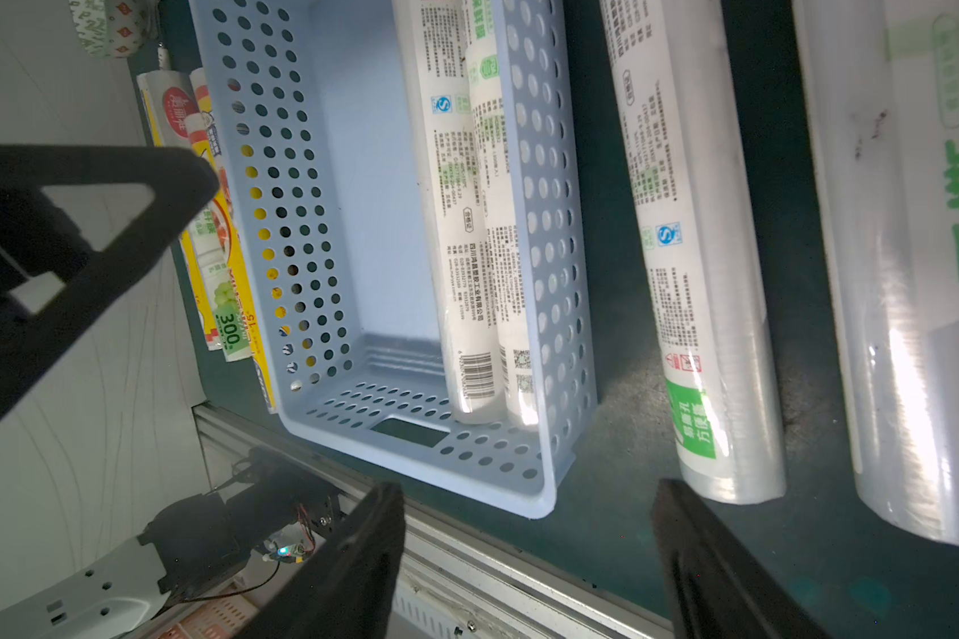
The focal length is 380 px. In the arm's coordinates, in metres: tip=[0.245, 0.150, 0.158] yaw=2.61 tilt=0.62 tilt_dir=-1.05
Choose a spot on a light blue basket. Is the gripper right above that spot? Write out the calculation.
Light blue basket: pixel (294, 24)
Going straight down, the gripper lands at: (668, 344)
Offset right in the picture ≈ -0.296 m
Offset up in the picture ≈ 0.211 m
Picture right, in the arm's axes = (cos(yaw), sin(yaw)) = (cos(2.61), sin(2.61)) = (-0.862, 0.507)
Picture up, in the arm's axes = (-sin(yaw), cos(yaw)) = (-0.507, -0.862)
Move = offset right × picture right + offset up × picture up = -0.296 × (-0.862, 0.507) + 0.211 × (-0.507, -0.862) = (0.148, -0.332) m
Target = tip + move = (0.245, 0.150) + (0.148, -0.332) = (0.393, -0.182) m
Length of the move = √(0.148² + (-0.332)²) = 0.363 m
Lined up (within 0.02 m)? 0.363 ≥ 0.02, so no
